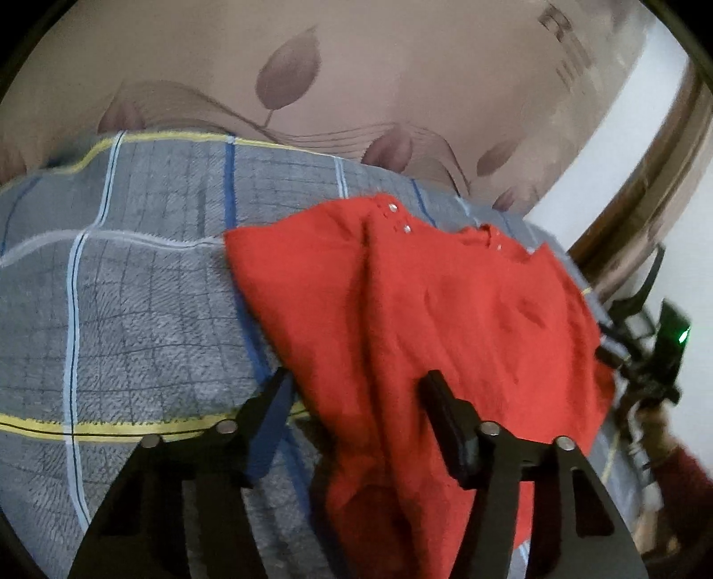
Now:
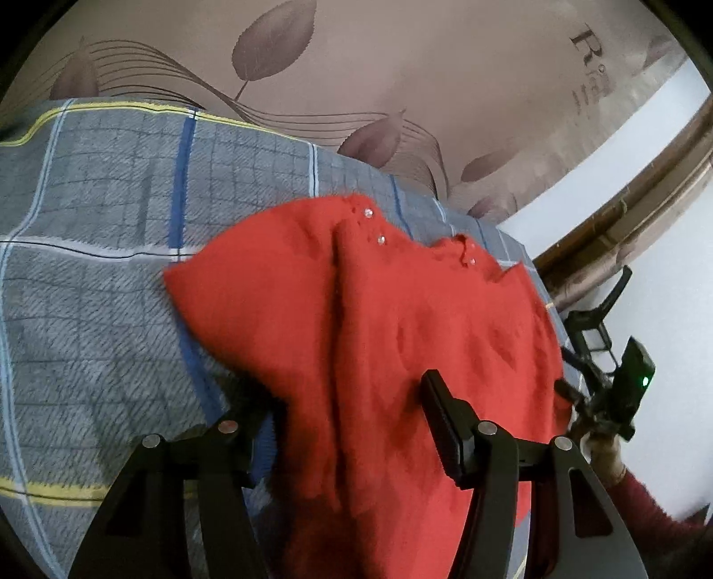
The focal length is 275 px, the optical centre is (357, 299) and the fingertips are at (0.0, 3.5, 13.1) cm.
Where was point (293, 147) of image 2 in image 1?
[320, 161]
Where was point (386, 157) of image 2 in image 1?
[404, 162]
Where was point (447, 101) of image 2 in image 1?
[446, 103]
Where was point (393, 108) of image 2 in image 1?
[401, 117]
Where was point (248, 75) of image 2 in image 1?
[272, 105]
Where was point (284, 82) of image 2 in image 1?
[303, 108]
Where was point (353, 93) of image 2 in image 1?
[363, 109]
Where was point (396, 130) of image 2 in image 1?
[408, 136]
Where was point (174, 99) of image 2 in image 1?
[212, 128]
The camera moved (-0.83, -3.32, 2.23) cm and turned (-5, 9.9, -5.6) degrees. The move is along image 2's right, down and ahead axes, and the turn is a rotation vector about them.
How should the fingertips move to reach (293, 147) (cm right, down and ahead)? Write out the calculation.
In image 1: (320, 161)
Lens distortion: too large to triangulate
Depth by eye ≈ 19.2 cm
Right of the camera ≈ -5.1 cm
Down from the camera ≈ -12.3 cm
Offset = (right, down, depth) − fingertips = (-5.1, -12.3, 19.2) − (0.0, 3.5, 13.1) = (-5.1, -15.8, 6.1) cm
Would closing now pinch that exact spot? no
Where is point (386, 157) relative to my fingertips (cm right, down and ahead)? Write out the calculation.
In image 1: (404, 162)
Lens distortion: significant, but it mostly cancels in the depth
Corrected for the turn = (404, 162) rotated by (5, -9.9, 5.6) degrees = (372, 137)
Parallax in y = 137 − 157 = -20 px
Pixels from centre = 137 − 299 = -162 px
Depth = (focal length × move down − pixels from centre × move ahead) ÷ parallax = (275 × (-3.32) − (-162) × 2.23) ÷ (-20) = (-913 − (-361.26)) ÷ (-20) = -551.74 ÷ (-20) = 27.6 cm
Right of the camera ≈ 3.2 cm
Down from the camera ≈ -15.9 cm
Offset = (right, down, depth) − fingertips = (3.2, -15.9, 27.6) − (0.0, 3.5, 13.1) = (3.2, -19.4, 14.5) cm
Would closing now pinch that exact spot? no
